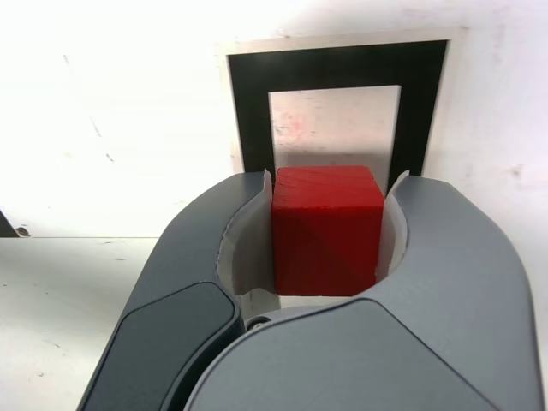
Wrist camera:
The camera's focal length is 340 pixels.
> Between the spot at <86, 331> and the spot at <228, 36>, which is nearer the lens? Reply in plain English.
That would be the spot at <228, 36>.
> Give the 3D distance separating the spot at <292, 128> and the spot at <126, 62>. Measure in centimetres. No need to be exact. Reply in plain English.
Roughly 9 centimetres in a straight line.
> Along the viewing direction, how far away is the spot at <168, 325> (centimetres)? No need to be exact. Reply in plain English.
Its depth is about 7 centimetres.
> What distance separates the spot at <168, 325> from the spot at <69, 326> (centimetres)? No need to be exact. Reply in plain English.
Approximately 29 centimetres.
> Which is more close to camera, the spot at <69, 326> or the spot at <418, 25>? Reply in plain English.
Should be the spot at <418, 25>.
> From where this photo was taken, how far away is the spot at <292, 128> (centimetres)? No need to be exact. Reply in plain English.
17 centimetres, roughly.
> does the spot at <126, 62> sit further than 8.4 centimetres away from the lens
Yes
